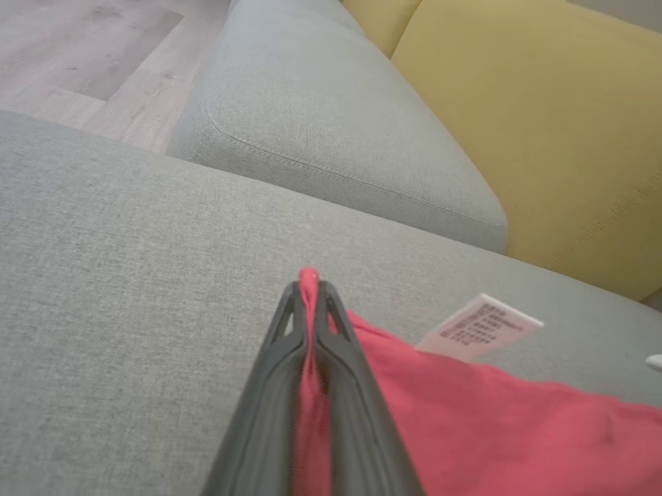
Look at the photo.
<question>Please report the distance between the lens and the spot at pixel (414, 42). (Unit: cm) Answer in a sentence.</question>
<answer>The camera is separated from the spot at pixel (414, 42) by 121.0 cm.</answer>
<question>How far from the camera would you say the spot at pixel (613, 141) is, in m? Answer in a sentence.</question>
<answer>The distance from the camera to the spot at pixel (613, 141) is 0.538 m.</answer>
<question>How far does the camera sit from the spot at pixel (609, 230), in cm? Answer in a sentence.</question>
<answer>The spot at pixel (609, 230) appears at a camera distance of 54.3 cm.</answer>
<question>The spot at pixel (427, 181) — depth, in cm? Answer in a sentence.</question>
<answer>Along the camera's viewing axis, the spot at pixel (427, 181) is 52.6 cm out.</answer>
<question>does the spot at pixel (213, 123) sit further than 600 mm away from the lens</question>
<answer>No.</answer>
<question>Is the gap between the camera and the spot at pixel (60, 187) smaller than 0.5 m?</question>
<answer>Yes.</answer>
